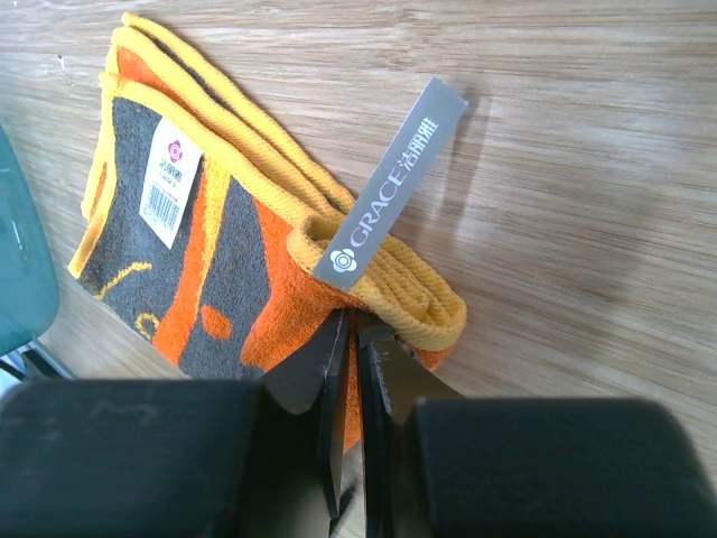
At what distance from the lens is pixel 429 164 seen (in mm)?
118

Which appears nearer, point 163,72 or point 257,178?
point 257,178

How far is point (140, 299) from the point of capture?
0.22m

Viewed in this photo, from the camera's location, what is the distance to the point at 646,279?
4.08 inches

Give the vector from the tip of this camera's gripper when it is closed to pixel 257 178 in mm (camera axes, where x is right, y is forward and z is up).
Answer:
(-34, 7, 50)

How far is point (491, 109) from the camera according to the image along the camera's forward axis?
0.12 meters

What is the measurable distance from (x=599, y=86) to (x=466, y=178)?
0.127ft

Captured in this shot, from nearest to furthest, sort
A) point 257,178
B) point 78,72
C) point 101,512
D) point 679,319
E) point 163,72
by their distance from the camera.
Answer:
point 101,512
point 679,319
point 257,178
point 163,72
point 78,72

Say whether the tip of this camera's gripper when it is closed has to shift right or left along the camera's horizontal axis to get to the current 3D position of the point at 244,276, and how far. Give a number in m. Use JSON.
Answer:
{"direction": "left", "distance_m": 0.043}

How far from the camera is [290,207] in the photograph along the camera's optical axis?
150mm

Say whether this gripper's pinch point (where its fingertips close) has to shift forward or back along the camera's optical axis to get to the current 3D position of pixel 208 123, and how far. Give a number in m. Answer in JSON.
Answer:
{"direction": "forward", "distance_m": 0.022}

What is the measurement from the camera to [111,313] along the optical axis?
0.31 m

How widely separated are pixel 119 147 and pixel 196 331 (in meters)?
0.09

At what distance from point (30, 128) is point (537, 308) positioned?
1.191 feet

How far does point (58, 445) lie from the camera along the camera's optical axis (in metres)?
0.03

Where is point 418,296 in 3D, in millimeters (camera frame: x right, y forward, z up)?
(18, 133, -8)

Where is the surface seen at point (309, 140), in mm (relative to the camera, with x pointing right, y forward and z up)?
(-18, 156, 46)

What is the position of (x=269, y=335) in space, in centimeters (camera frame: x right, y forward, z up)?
(-3.3, 16.1, -2.5)

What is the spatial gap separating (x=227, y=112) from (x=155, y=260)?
0.09 m

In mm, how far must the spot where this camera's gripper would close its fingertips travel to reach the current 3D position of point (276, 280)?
31

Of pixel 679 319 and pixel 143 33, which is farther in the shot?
pixel 143 33

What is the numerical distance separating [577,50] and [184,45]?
0.15 metres

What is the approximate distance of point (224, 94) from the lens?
170 millimetres

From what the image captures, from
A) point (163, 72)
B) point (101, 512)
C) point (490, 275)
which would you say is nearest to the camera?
point (101, 512)

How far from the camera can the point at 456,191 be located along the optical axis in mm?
127

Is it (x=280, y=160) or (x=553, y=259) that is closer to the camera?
(x=553, y=259)

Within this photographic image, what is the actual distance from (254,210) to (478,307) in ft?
0.28
